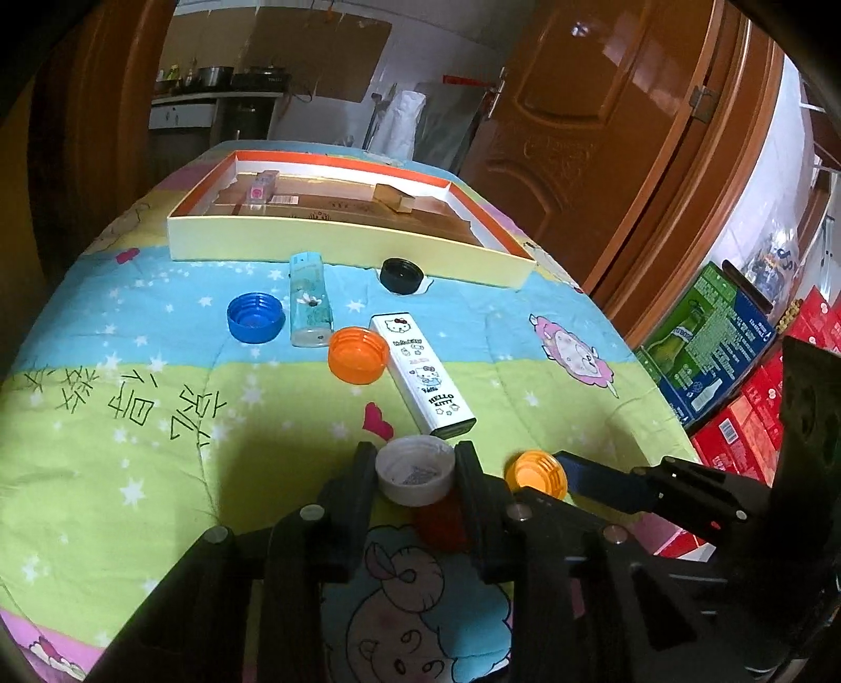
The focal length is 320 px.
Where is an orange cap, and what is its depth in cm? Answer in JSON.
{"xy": [358, 355], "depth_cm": 15.6}
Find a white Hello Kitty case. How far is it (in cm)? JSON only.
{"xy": [423, 373], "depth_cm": 15.7}
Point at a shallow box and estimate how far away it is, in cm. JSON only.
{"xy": [337, 239], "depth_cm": 20.2}
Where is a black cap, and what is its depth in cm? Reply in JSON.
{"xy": [402, 275], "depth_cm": 21.7}
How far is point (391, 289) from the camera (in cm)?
21.5
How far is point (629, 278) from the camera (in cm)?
56.0
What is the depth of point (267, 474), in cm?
10.9
